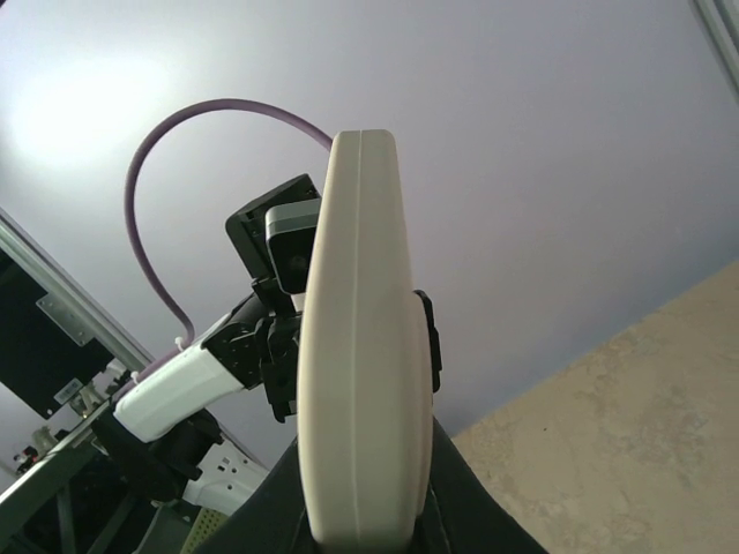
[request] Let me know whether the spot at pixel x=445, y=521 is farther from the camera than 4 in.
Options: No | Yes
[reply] No
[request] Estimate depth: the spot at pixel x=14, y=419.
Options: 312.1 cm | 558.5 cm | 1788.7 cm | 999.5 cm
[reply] 312.1 cm
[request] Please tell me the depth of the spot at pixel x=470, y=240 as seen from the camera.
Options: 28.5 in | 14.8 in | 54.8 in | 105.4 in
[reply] 28.5 in
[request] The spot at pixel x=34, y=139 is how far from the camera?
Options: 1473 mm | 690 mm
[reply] 690 mm
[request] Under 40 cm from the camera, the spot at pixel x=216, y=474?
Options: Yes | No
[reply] No
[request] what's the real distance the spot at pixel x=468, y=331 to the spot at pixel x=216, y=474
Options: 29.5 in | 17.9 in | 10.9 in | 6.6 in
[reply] 17.9 in
